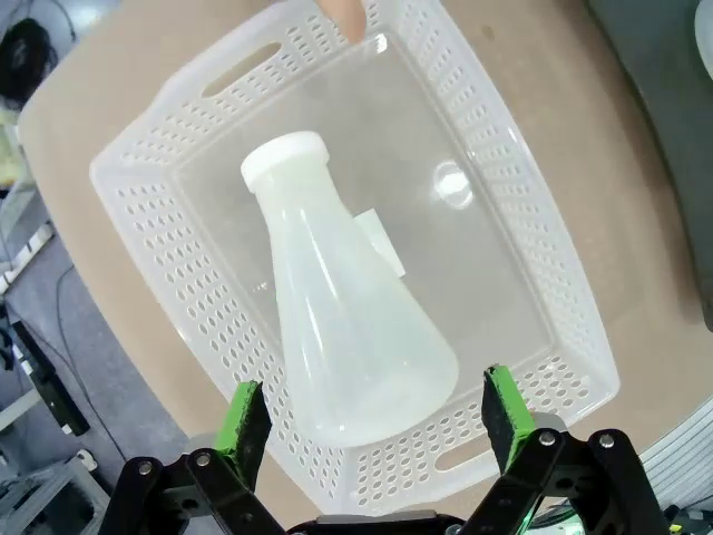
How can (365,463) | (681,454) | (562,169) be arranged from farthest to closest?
(681,454) → (365,463) → (562,169)

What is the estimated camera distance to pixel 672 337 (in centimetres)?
27.8

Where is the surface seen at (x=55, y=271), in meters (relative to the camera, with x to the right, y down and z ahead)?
(-1.086, -0.008, 1.180)

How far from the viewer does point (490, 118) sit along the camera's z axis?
19.0 centimetres

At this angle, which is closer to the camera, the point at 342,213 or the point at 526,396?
the point at 342,213

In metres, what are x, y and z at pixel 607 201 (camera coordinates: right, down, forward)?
(0.184, -0.053, 0.253)

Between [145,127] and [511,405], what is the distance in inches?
8.43

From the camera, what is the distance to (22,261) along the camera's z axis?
1162 mm

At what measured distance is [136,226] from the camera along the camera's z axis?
20.7cm

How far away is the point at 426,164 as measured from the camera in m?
0.252

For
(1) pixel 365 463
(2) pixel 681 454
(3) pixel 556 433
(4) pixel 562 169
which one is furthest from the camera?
(2) pixel 681 454

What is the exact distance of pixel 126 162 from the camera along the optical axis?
20.7 cm

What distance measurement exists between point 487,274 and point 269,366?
0.162 meters

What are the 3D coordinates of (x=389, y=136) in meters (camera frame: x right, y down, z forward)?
(0.022, -0.088, 0.249)

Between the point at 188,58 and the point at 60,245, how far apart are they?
4.246ft

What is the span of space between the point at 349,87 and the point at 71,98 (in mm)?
230

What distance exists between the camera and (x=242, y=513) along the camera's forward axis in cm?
8.5

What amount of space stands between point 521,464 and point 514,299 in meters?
0.200

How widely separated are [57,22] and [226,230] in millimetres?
1546

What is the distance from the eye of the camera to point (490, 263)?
267mm

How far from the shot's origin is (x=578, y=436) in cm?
30.6

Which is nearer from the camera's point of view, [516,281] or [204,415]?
[516,281]

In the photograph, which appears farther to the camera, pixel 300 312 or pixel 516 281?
pixel 516 281
